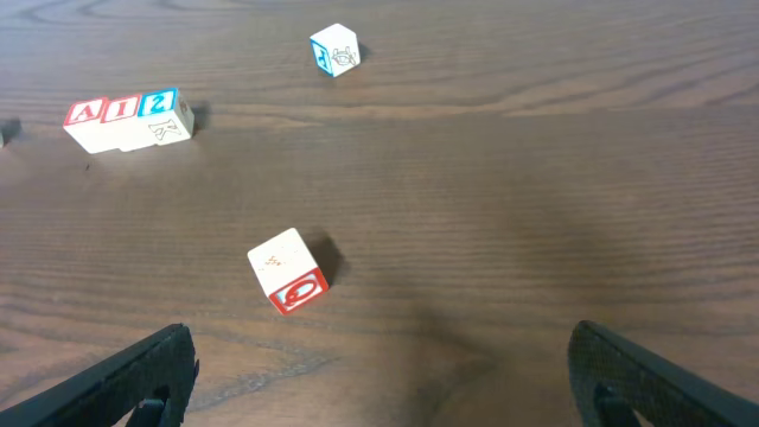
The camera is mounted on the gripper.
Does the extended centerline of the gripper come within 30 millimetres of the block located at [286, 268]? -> No
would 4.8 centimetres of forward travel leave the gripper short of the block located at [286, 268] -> Yes
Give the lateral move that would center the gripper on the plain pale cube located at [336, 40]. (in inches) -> 1.4 inches left
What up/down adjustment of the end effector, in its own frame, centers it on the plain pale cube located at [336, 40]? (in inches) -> 2.7 inches up
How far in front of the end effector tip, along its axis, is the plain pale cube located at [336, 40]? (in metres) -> Approximately 0.281 metres
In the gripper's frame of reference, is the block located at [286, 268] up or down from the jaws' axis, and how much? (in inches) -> 1.5 inches down
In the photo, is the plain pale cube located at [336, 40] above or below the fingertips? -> Above
